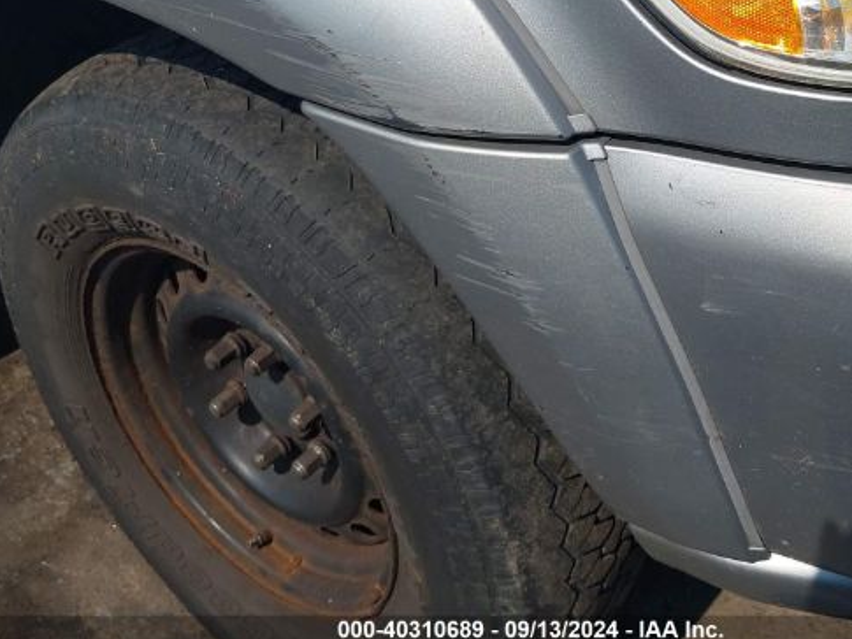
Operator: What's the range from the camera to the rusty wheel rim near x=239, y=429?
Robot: That's 2.16m.
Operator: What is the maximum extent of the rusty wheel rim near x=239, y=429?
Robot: It's about 0.45m long.
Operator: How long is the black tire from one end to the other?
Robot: Approximately 0.65m.
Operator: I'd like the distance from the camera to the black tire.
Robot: The camera is 1.75m from the black tire.
